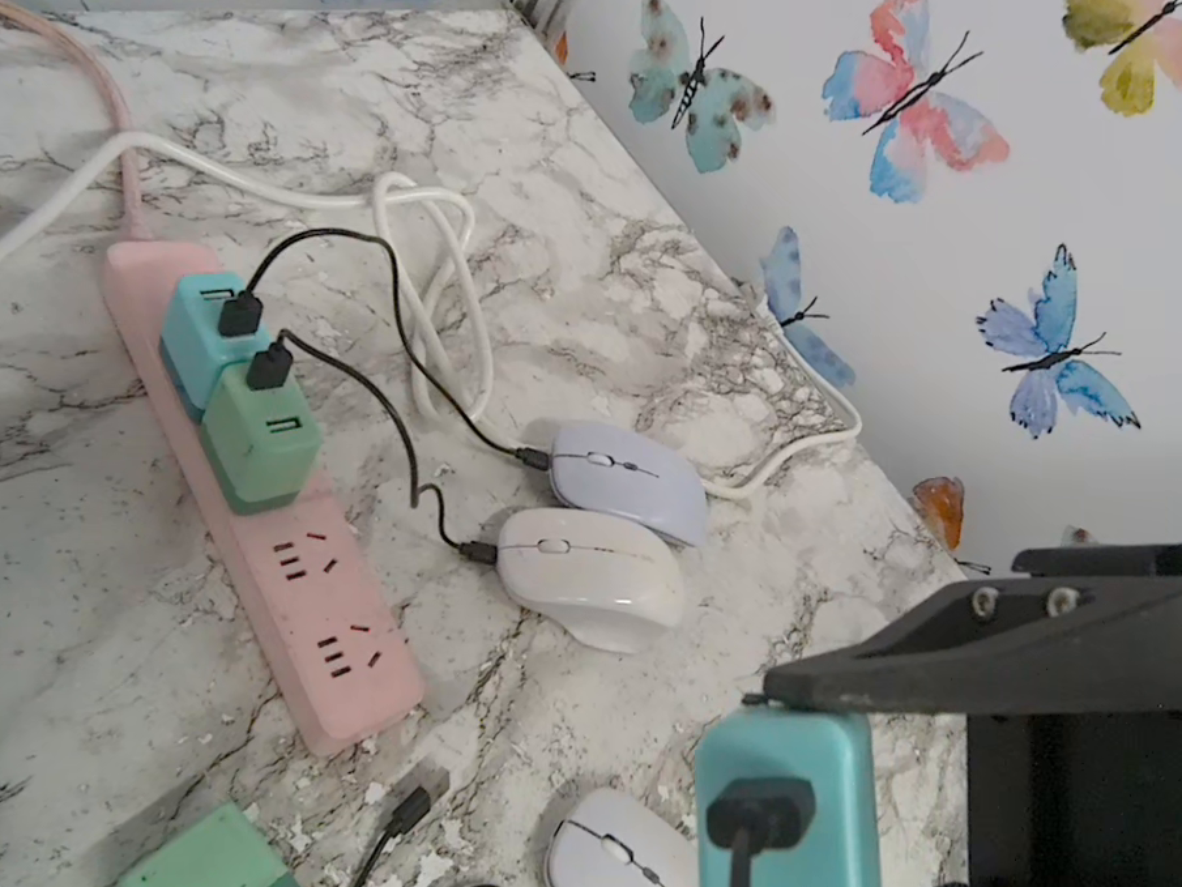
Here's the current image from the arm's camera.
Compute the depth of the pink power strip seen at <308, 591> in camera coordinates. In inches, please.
14.1 in
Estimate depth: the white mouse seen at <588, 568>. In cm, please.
45.6 cm
